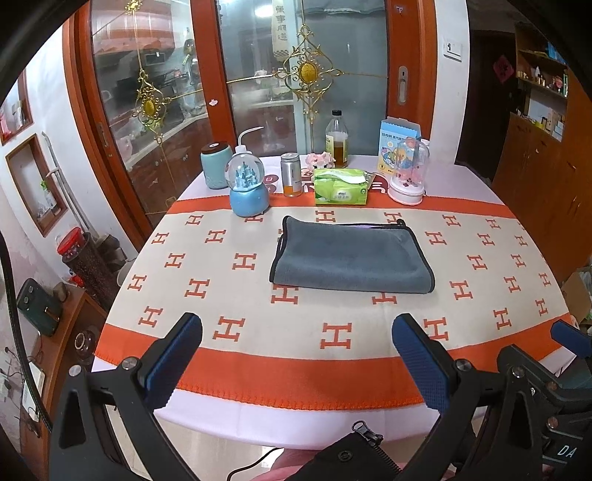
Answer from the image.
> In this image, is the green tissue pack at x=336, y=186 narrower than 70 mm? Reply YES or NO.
NO
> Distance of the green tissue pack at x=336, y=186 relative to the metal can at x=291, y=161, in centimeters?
13.3 cm
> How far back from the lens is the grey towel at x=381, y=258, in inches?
16.4 in
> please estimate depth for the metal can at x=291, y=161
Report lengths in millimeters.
551 mm
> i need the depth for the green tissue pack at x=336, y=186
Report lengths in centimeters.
53.4 cm
